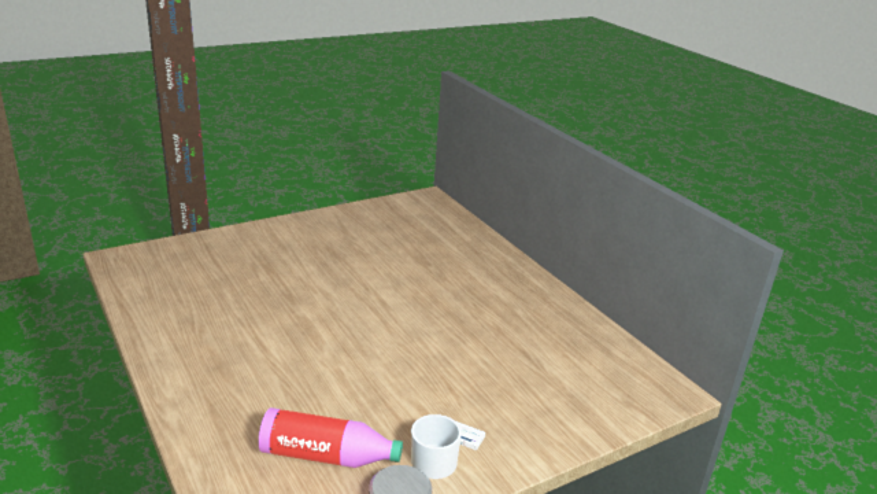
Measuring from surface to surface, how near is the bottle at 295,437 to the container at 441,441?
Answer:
1.2 cm.
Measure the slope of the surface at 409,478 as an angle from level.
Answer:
0 deg.
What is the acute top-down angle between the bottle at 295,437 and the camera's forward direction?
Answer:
83 deg.
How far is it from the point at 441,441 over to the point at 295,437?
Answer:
21.8 cm.
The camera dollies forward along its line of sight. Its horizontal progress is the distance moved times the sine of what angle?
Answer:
61 deg.
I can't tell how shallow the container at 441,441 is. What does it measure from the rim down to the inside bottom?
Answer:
5.4 cm.
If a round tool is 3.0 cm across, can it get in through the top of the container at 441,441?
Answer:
Yes.
